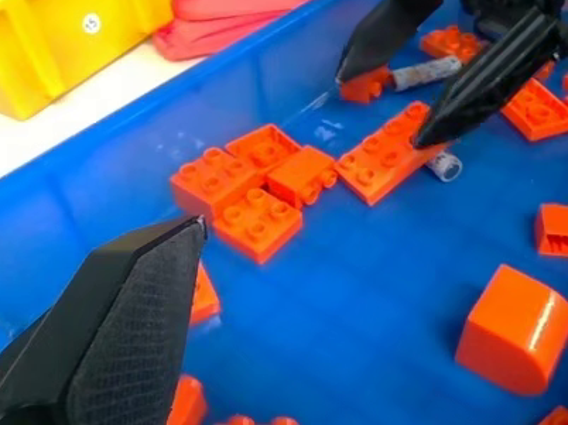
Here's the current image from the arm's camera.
Camera-wise, point (385, 79) or point (175, 33), which is closer? Use a full sentence.
Answer:
For point (385, 79) versus point (175, 33), closer to the camera is point (385, 79).
Please tell me the depth of point (92, 350) as seen from the camera. Use a full sentence.
Answer:
The camera is separated from point (92, 350) by 6.4cm.
checking depth order, point (250, 64) or point (229, 366) nearer the camera? Use a full sentence.
Answer:
The nearer to the camera, of point (250, 64) and point (229, 366), is point (229, 366).
Tell me the distance from the camera to point (4, 364). Use a full sentence.
Answer:
The z-distance from the camera to point (4, 364) is 6.5cm.
Need depth of point (479, 312) from the camera. Use a full sentence.
Answer:
The range from the camera to point (479, 312) is 19.3cm.
